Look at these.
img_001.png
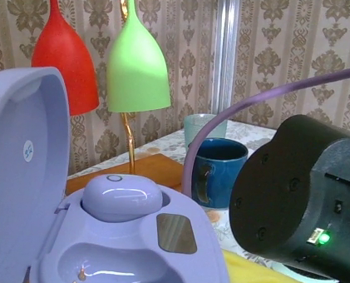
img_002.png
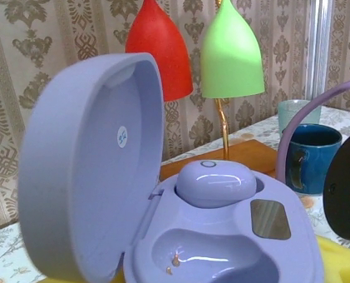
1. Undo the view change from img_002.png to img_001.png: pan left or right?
left
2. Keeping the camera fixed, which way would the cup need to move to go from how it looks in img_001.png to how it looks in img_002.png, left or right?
right
